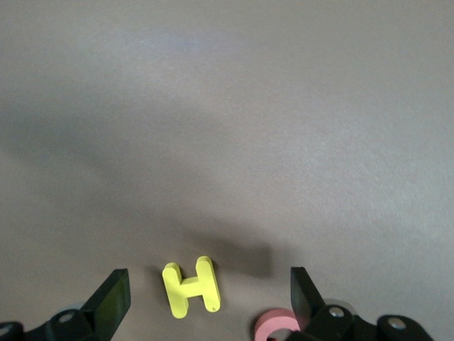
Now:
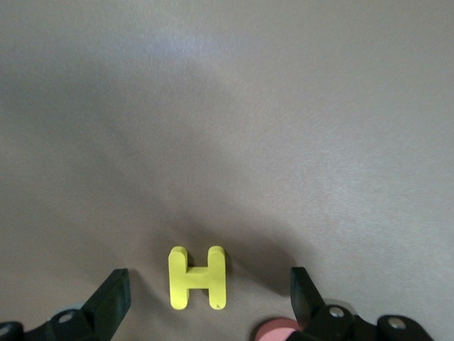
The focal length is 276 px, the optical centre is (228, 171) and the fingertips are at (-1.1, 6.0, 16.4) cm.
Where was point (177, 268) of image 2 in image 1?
[171, 282]
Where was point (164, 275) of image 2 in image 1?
[160, 287]
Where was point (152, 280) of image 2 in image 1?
[150, 292]
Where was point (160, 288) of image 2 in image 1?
[158, 298]
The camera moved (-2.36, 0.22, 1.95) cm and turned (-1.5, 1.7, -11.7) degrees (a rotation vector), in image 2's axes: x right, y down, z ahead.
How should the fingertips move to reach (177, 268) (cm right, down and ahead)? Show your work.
Same point in image 1: (171, 282)
Lens distortion: small
Corrected for the turn = (171, 282) rotated by (1.5, -1.7, 11.7) degrees = (142, 260)
Disparity in x = 142 - 177 = -35 px
Pixels from centre = 142 - 228 = -86 px
Depth = (focal length * move right - pixels from centre * move ahead) / disparity = (276 * (-2.36) - (-86) * 1.95) / (-35) = (-651.36 - (-167.7)) / (-35) = -483.66 / (-35) = 13.8 cm
Right of the camera = (x - centre x) * depth / focal length = (177 - 228) * 13.8 / 276 = -2.6 cm
Down from the camera = (y - centre y) * depth / focal length = (268 - 171) * 13.8 / 276 = 4.9 cm
Offset = (right, down, depth) - fingertips = (-2.6, 4.9, 13.8) - (-1.1, 6.0, 16.4) = (-1.5, -1.1, -2.6) cm
Is that point where the fingertips would close? maybe
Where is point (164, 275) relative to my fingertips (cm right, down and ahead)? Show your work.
Same point in image 1: (160, 287)
Lens distortion: small
Corrected for the turn = (160, 287) rotated by (1.5, -1.7, 11.7) degrees = (131, 263)
Disparity in x = 131 - 164 = -33 px
Pixels from centre = 131 - 228 = -97 px
Depth = (focal length * move right - pixels from centre * move ahead) / disparity = (276 * (-2.36) - (-97) * 1.95) / (-33) = (-651.36 - (-189.15)) / (-33) = -462.21 / (-33) = 14.0 cm
Right of the camera = (x - centre x) * depth / focal length = (164 - 228) * 14.0 / 276 = -3.2 cm
Down from the camera = (y - centre y) * depth / focal length = (275 - 171) * 14.0 / 276 = 5.3 cm
Offset = (right, down, depth) - fingertips = (-3.2, 5.3, 14.0) - (-1.1, 6.0, 16.4) = (-2.1, -0.7, -2.4) cm
Is that point where the fingertips would close? maybe
